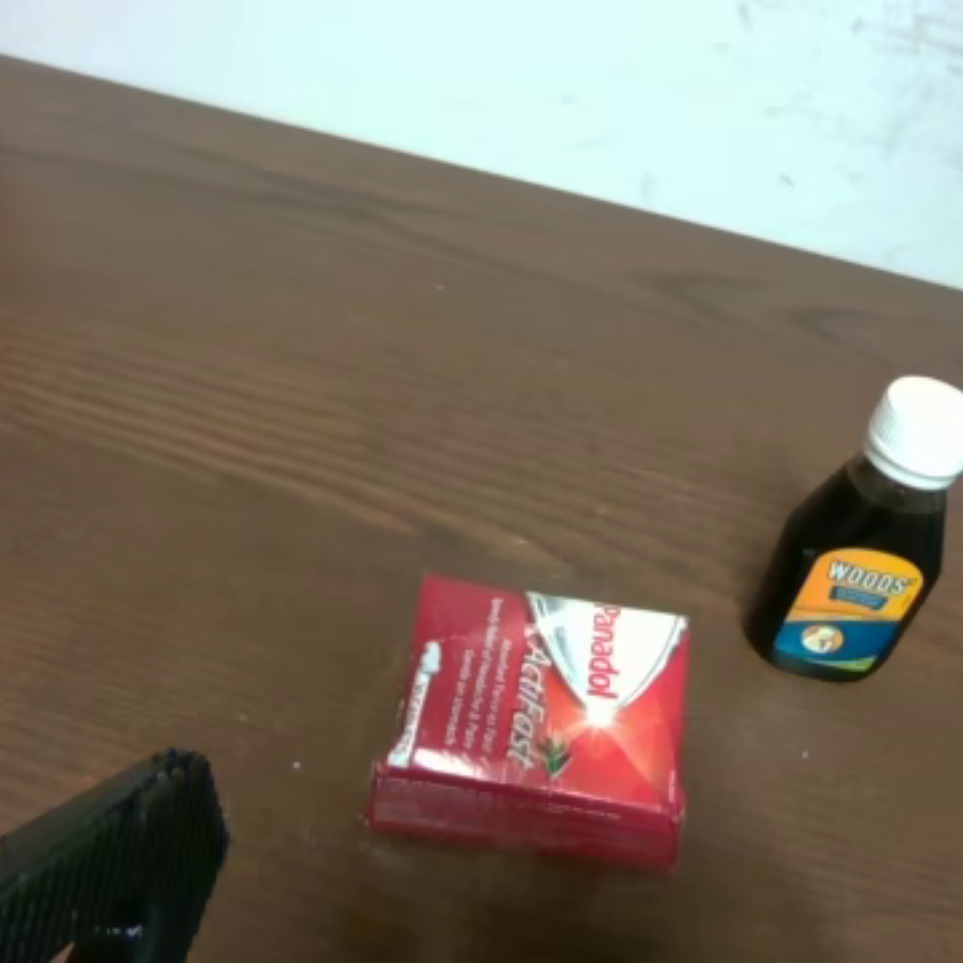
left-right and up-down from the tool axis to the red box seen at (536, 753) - Left: 2.0 centimetres and down: 9.5 centimetres
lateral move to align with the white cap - Right: 9.2 centimetres
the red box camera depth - 23.3 centimetres
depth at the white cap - 25.1 centimetres
